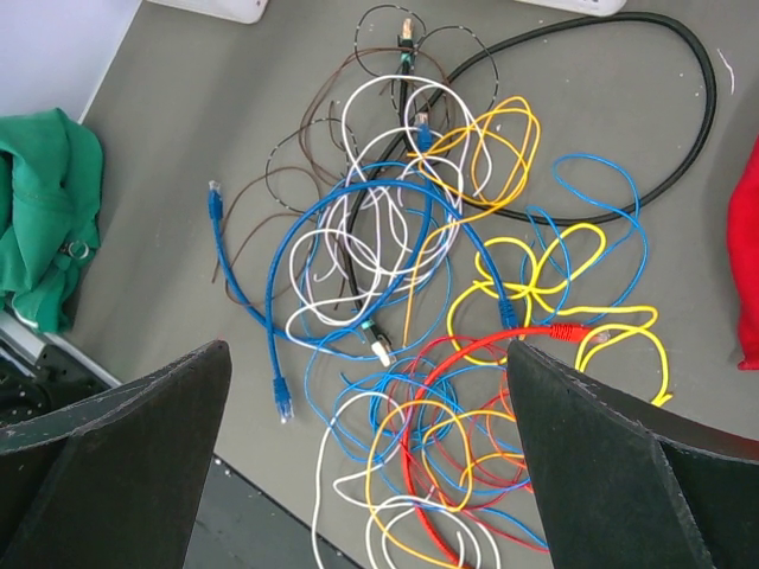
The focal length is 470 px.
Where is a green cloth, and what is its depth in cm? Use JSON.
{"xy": [51, 157], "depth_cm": 49.9}
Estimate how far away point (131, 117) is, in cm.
57.5
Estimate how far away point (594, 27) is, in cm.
40.4
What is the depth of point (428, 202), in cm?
41.1
